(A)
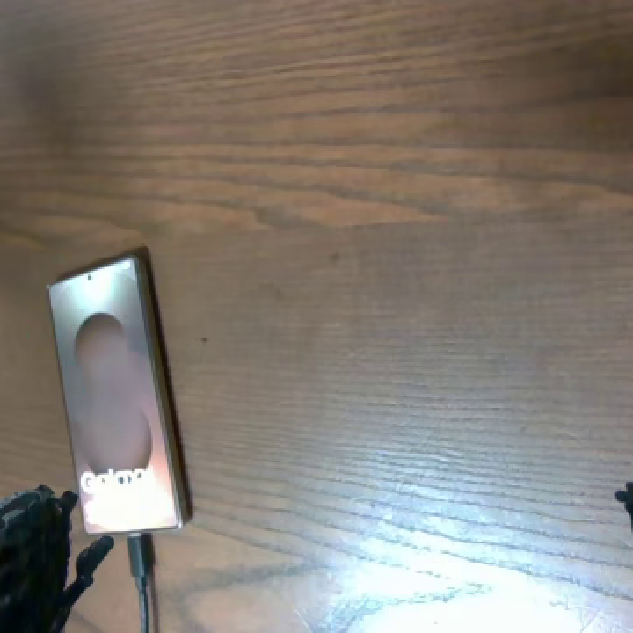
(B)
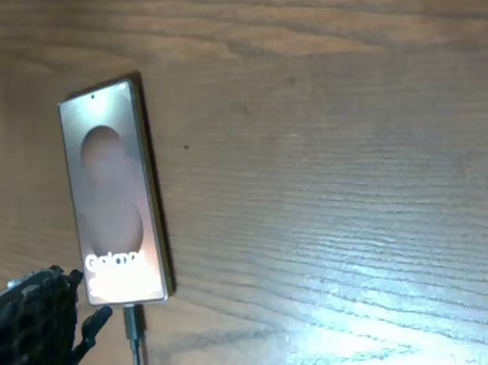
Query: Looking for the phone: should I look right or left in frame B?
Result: left
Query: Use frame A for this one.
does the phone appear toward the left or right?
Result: left
